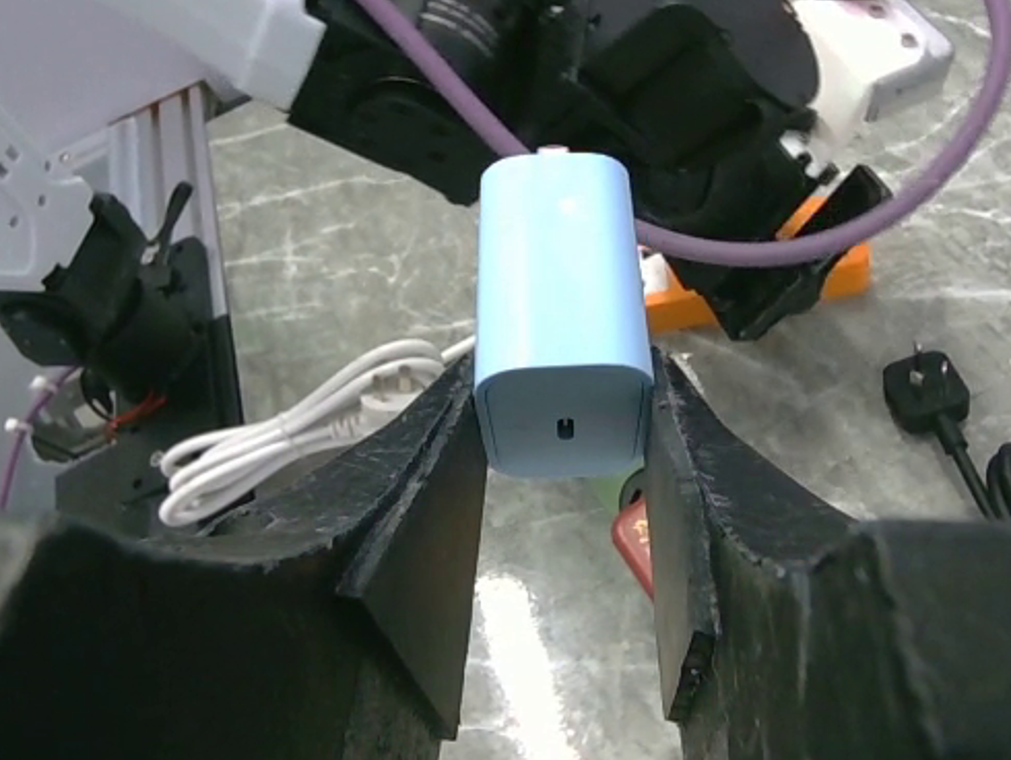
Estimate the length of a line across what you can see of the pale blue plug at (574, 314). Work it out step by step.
Physical size ≈ 2.6 cm
Endpoints: (475, 314), (644, 314)
Apparent size = 644 − 475 = 169 px
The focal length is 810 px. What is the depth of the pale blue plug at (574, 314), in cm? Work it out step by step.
Distance from the camera = focal length × physical size / apparent size = 810 × 2.6 / 169 = 12.5 cm
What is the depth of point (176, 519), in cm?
45.9
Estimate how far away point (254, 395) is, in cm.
52.5
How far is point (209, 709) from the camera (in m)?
0.03
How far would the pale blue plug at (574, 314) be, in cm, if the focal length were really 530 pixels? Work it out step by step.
Distance from the camera = focal length × physical size / apparent size = 530 × 2.6 / 169 = 8.2 cm
